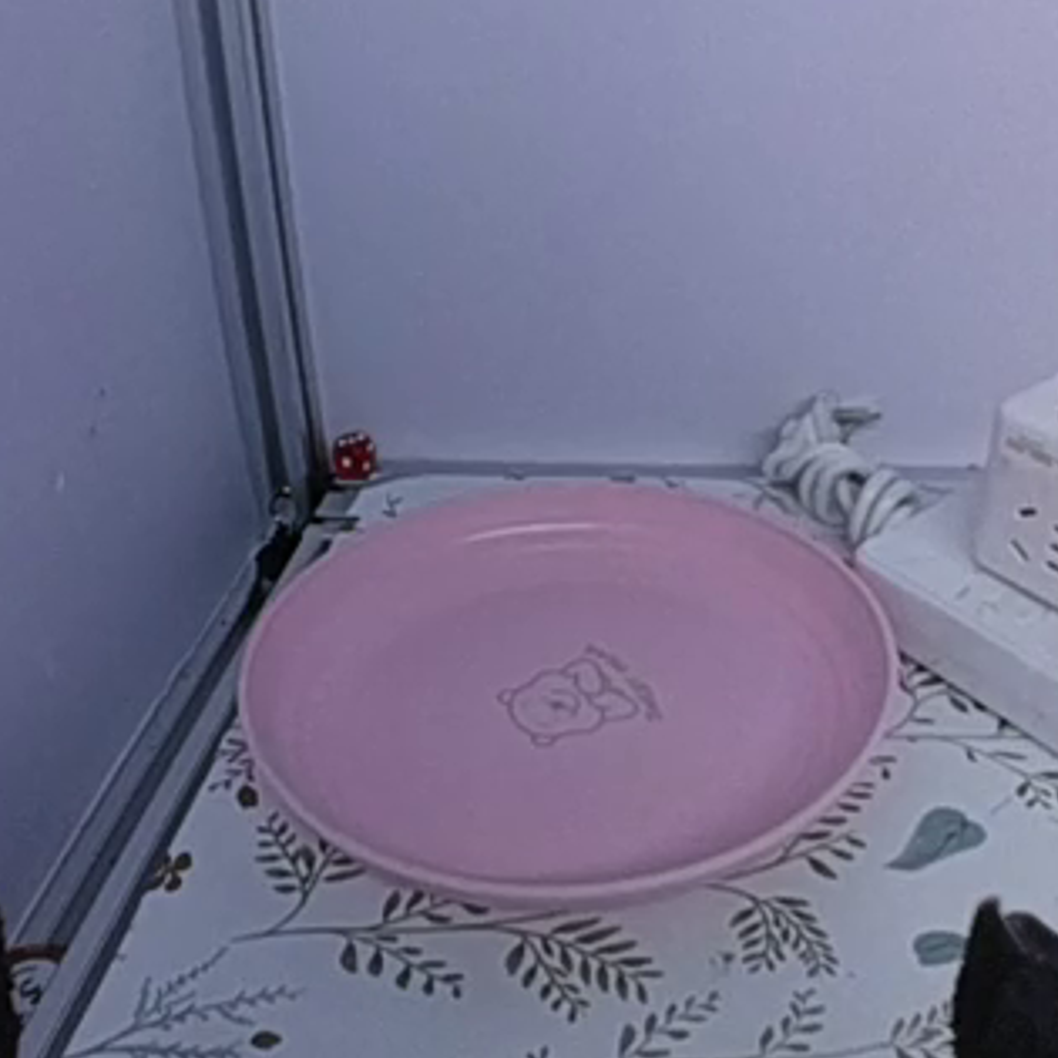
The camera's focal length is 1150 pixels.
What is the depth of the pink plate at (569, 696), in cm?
33.9
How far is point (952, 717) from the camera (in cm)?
33.0
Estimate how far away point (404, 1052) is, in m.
0.24
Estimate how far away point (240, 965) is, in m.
0.27
